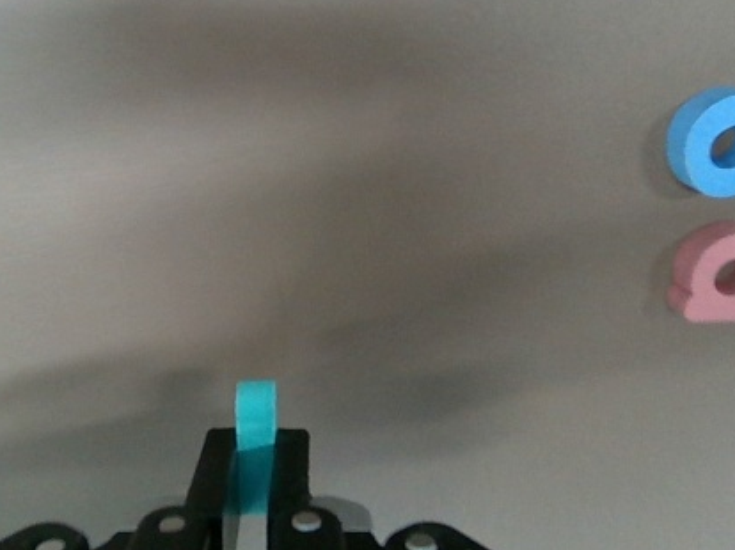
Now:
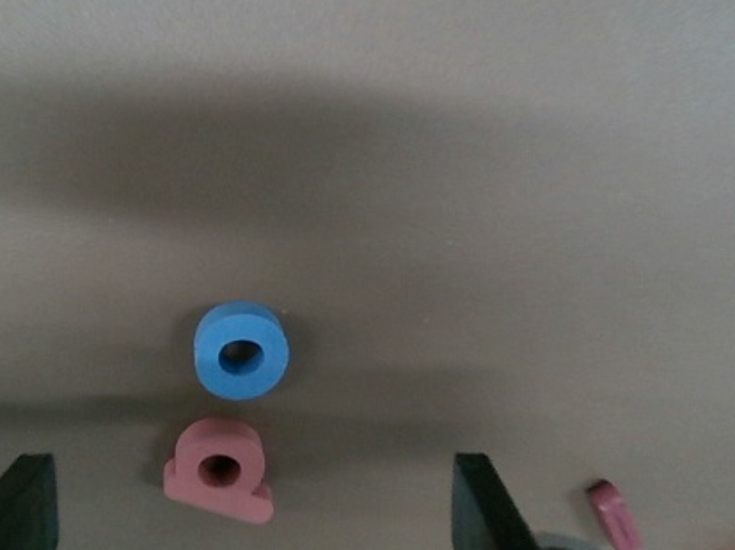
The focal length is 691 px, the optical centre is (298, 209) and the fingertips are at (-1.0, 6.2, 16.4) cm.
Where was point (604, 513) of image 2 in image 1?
out of view
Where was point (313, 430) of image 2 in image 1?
out of view
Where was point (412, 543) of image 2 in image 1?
out of view
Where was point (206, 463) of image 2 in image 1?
[722, 273]
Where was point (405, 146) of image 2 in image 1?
out of view
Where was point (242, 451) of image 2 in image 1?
out of view
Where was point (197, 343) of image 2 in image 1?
[682, 150]
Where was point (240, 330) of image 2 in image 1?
[727, 117]
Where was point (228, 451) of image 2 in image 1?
out of view
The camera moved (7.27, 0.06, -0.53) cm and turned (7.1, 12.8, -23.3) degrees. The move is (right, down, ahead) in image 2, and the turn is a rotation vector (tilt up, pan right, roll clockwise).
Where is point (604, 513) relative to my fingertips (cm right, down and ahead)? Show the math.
Same point in image 1: out of view, so can't triangulate
Estimated depth ≈ 21.8 cm
Right of the camera ≈ 9.8 cm
Down from the camera ≈ 9.7 cm
Offset = (right, down, depth) - fingertips = (9.8, 9.7, 21.8) - (-1.0, 6.2, 16.4) = (10.8, 3.5, 5.4) cm
Between the fingers? no
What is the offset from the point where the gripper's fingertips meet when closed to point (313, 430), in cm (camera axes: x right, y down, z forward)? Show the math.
Same point in image 1: out of view, so can't triangulate
Estimated depth ≈ 19.8 cm
Right of the camera = (x - centre x) * depth / focal length = (313 - 298) * 19.8 / 691 = 0.4 cm
Down from the camera = (y - centre y) * depth / focal length = (430 - 209) * 19.8 / 691 = 6.3 cm
Offset = (right, down, depth) - fingertips = (0.4, 6.3, 19.8) - (-1.0, 6.2, 16.4) = (1.4, 0.1, 3.4) cm
Between the fingers? no
